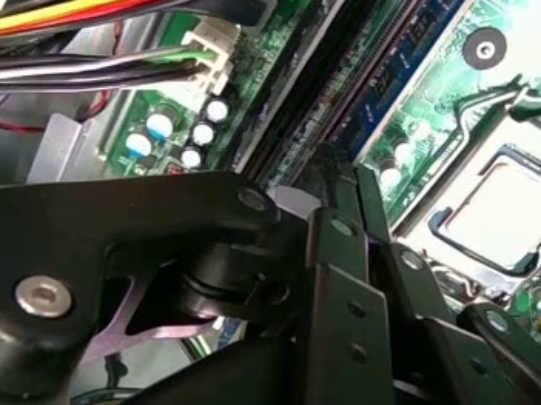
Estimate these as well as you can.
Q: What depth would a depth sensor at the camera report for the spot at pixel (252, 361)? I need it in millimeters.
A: approximately 85 millimetres
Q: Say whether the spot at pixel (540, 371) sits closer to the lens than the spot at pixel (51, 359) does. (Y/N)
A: N
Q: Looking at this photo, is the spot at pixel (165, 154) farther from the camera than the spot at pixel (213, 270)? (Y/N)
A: Y
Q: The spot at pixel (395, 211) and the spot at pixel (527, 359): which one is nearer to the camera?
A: the spot at pixel (527, 359)
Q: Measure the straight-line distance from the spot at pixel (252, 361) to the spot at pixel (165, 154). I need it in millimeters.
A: approximately 116 millimetres
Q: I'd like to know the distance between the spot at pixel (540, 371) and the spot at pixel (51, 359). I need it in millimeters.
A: approximately 86 millimetres
